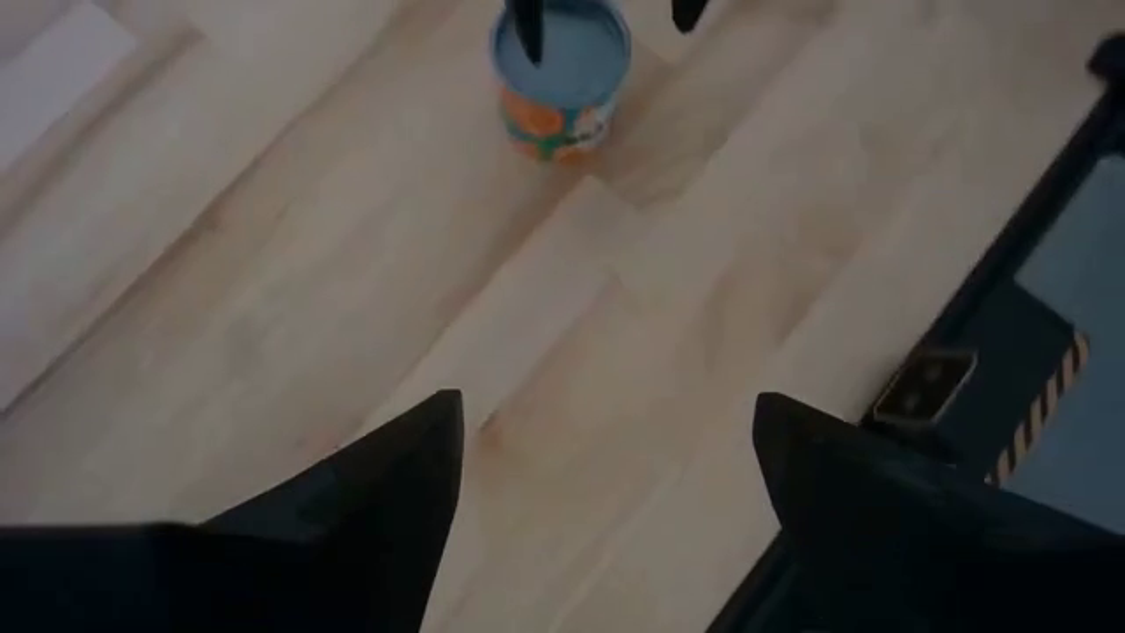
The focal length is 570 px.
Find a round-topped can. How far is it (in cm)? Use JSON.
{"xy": [556, 94], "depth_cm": 25.4}
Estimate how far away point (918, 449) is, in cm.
26.5
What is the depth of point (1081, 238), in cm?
32.2
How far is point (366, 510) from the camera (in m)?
0.06
